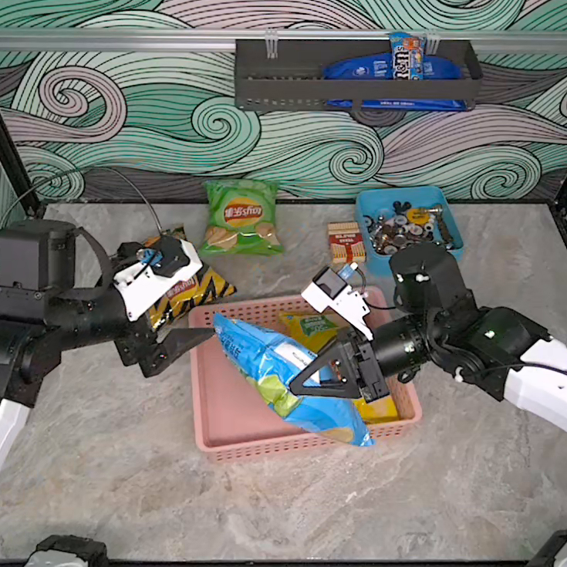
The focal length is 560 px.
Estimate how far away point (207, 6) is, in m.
0.953
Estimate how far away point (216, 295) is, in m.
1.022
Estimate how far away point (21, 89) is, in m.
1.068
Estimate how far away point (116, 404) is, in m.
0.935
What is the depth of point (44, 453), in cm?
87.6
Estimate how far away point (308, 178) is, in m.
1.229
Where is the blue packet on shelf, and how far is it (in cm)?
(366, 66), 94.7 cm
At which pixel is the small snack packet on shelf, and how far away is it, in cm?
(407, 47), 92.5 cm
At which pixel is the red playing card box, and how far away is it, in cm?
(347, 246), 113.5 cm
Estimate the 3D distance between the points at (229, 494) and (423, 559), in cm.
29.0
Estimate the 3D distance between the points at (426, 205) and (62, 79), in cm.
78.3
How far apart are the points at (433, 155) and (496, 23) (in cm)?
29.8
